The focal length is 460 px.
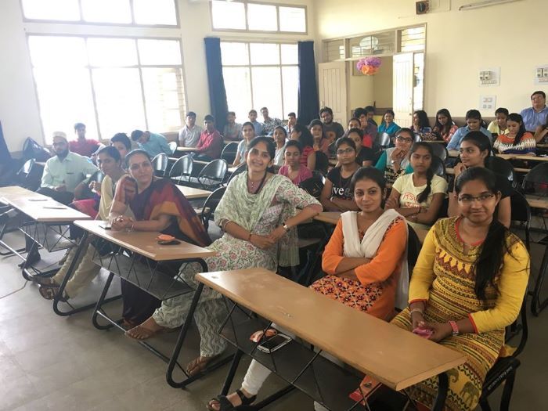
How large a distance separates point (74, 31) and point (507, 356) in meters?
7.96

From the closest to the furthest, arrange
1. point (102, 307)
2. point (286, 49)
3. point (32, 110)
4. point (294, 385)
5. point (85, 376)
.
1. point (294, 385)
2. point (85, 376)
3. point (102, 307)
4. point (32, 110)
5. point (286, 49)

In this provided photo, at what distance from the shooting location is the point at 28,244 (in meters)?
4.62

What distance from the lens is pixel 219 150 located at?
7711 mm

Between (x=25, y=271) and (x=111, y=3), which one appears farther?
(x=111, y=3)

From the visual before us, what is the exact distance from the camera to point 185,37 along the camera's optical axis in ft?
28.8

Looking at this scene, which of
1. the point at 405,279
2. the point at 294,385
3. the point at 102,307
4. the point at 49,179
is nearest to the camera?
the point at 294,385

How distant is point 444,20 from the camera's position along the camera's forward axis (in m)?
8.13

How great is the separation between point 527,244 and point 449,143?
3.72 m

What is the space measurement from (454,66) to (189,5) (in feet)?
16.5

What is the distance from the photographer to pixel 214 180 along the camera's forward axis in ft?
18.0

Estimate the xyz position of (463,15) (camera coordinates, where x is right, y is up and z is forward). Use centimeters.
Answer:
(325, 326, 788)

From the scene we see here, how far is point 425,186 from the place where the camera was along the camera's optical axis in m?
3.03

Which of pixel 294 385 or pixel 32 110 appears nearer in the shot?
pixel 294 385

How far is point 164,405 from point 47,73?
6924 mm

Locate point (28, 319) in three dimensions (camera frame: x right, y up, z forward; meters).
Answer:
(-1.74, -0.81, 3.26)

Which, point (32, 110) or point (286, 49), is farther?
point (286, 49)

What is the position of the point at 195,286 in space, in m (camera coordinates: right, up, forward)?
(-0.46, -0.47, 2.69)

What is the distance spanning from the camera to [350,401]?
1.60 m

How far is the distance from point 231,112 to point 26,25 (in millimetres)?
3711

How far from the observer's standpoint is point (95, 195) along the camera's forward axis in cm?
484

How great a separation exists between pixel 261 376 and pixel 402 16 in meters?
8.37

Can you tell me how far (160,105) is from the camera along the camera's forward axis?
8.83 m
